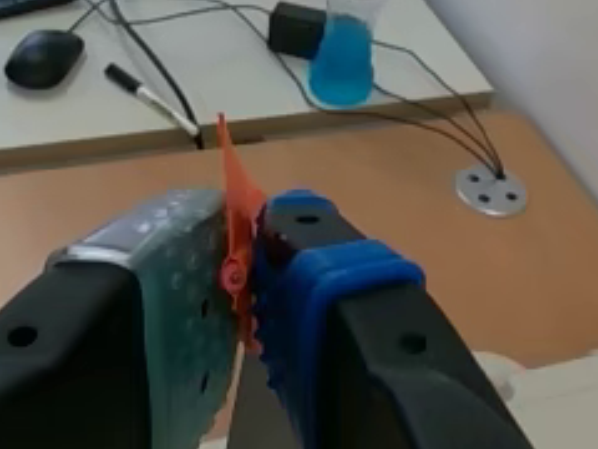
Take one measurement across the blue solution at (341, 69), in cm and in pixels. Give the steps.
Physical size ≈ 9.4 cm
Edges: (341, 16), (341, 106)
Size in pixels = 106 − 16 = 90 px
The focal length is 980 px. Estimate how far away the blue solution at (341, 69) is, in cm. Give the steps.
Distance from the camera = focal length × physical size ÷ size in pixels = 980 × 9.4 ÷ 90 = 102.4 cm
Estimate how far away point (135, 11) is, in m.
1.10
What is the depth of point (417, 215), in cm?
93.6
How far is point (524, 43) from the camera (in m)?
1.06
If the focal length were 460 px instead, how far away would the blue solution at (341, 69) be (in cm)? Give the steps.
Distance from the camera = focal length × physical size ÷ size in pixels = 460 × 9.4 ÷ 90 = 48.0 cm
